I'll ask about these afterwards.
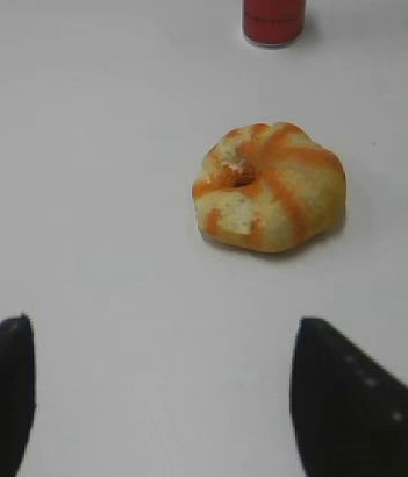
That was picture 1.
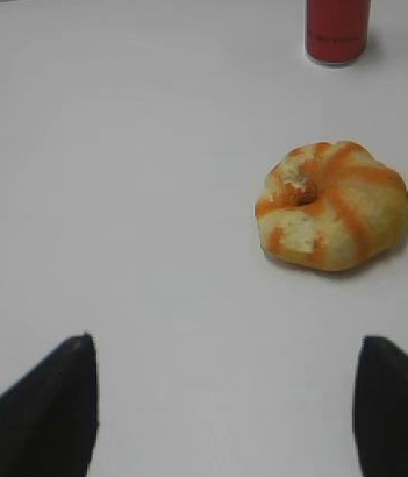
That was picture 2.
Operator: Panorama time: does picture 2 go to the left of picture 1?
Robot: yes
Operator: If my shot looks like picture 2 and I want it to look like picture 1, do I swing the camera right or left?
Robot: right
